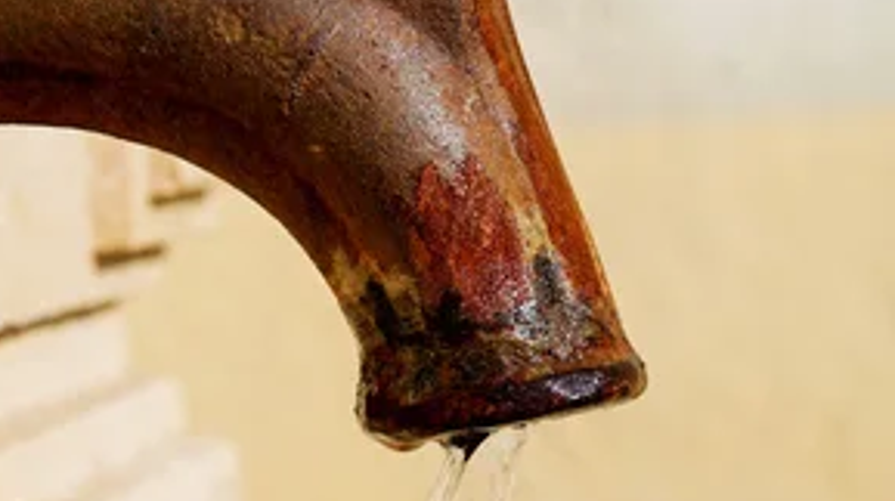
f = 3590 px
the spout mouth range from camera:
66.5 cm
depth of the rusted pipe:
68.3 cm
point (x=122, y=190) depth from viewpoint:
92.0 cm
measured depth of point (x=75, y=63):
69.8 cm
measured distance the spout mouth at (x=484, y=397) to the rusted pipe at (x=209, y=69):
8.3 cm
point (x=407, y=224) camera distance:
66.9 cm
